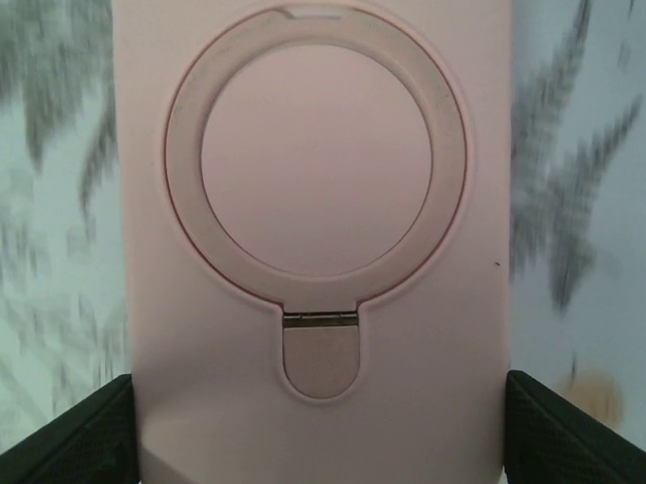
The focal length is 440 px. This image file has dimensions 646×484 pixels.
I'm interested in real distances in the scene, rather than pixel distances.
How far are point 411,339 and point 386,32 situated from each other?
5.8cm

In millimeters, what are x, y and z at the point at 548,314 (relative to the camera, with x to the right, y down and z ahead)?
(52, 17, 103)

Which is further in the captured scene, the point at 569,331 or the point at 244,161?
the point at 569,331

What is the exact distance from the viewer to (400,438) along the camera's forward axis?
0.086 meters

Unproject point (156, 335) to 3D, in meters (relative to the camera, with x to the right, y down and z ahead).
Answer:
(-0.032, 0.018, 0.083)

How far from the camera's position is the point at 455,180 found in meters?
0.084

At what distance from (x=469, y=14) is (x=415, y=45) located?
1.2 centimetres

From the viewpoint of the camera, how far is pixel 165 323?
0.272ft

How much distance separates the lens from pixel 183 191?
81 mm

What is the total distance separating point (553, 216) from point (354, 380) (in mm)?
59

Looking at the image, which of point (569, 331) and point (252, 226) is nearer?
point (252, 226)

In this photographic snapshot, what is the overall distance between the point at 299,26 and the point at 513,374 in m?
0.080

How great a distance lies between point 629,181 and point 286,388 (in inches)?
3.52

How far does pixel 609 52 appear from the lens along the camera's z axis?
99 mm

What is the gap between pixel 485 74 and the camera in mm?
84

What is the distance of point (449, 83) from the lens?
8.3 cm

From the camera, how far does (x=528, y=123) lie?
99mm

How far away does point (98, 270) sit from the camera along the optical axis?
9.5cm

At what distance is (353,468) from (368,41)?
0.269 ft

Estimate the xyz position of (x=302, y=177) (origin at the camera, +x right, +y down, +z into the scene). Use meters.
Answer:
(-0.004, -0.012, 0.082)
